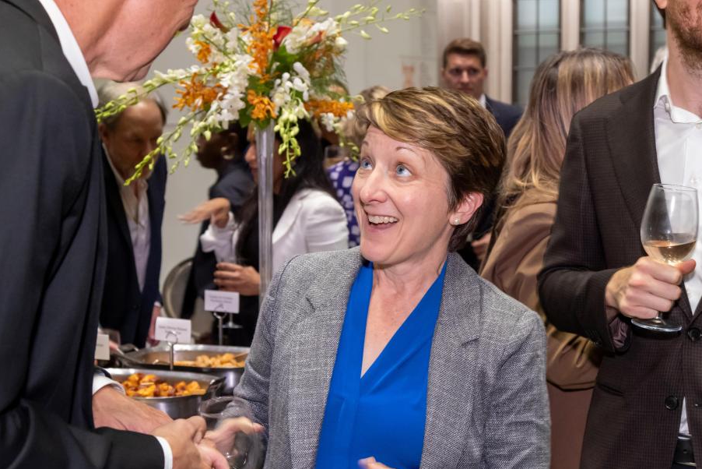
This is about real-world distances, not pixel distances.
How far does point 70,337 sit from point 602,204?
1.33m

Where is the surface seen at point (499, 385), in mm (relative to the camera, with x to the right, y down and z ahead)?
(257, 261, 1853)

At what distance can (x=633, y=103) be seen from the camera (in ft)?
7.36

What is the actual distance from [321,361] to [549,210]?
46.9 inches

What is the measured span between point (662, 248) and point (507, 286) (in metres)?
1.05

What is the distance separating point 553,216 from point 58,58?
1920 millimetres

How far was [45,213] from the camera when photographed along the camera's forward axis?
1063 mm

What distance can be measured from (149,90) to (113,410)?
1.67 m

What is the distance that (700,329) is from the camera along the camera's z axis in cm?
203

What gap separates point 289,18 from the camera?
3218 mm

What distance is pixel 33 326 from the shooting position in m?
1.12

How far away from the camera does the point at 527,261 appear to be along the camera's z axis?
289 cm

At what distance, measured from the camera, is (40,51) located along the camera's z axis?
3.71 ft

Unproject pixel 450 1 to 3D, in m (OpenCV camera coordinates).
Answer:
(1.50, -3.51, 16.06)

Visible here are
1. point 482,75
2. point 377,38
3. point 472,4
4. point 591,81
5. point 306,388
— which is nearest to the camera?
point 306,388

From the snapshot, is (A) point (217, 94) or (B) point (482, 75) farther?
(B) point (482, 75)

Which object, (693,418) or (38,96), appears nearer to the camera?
(38,96)

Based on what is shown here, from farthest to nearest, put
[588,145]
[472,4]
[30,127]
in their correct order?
[472,4] → [588,145] → [30,127]

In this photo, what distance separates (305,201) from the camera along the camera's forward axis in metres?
4.00

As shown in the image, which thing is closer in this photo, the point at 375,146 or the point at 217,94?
the point at 375,146

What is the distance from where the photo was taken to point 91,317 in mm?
1258

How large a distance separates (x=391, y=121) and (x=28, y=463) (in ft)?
3.46

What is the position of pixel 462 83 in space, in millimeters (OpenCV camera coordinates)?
(714, -963, 6814)
